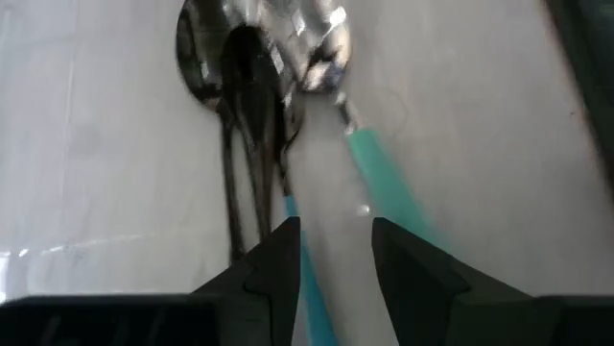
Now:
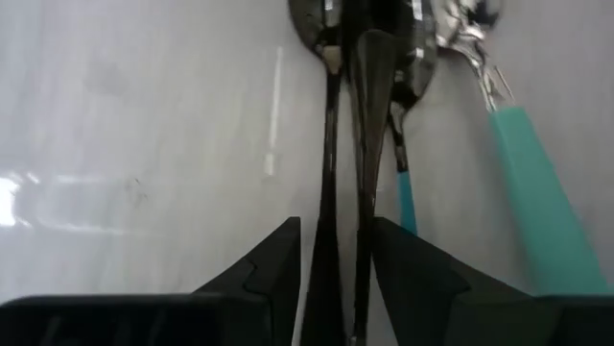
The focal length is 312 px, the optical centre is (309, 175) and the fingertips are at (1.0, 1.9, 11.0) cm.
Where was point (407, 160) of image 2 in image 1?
[291, 185]
